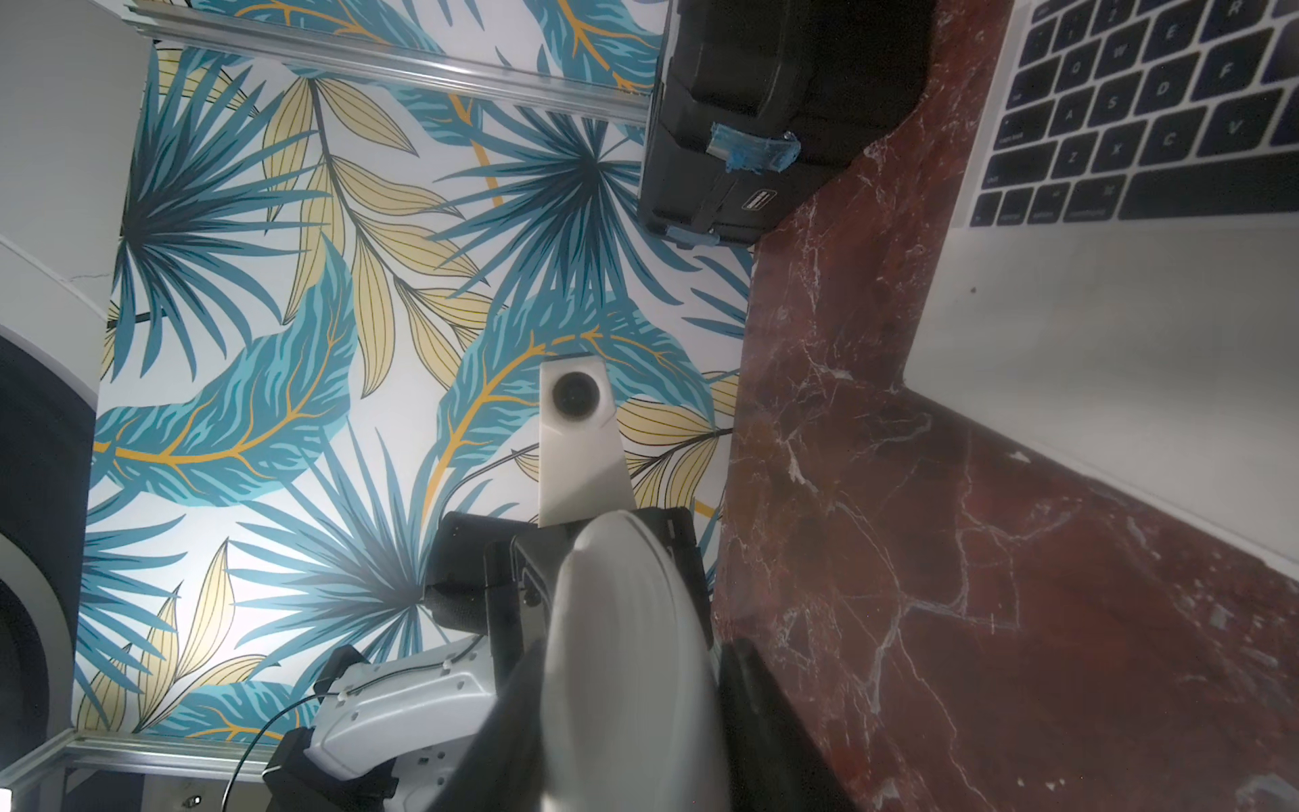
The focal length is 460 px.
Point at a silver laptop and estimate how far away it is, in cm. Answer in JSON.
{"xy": [1107, 336], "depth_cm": 18.6}
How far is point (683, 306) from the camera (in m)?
0.753
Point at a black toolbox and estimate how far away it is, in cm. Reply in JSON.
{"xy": [778, 74], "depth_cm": 31.0}
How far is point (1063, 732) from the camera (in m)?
0.192
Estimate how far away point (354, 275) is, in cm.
70.1
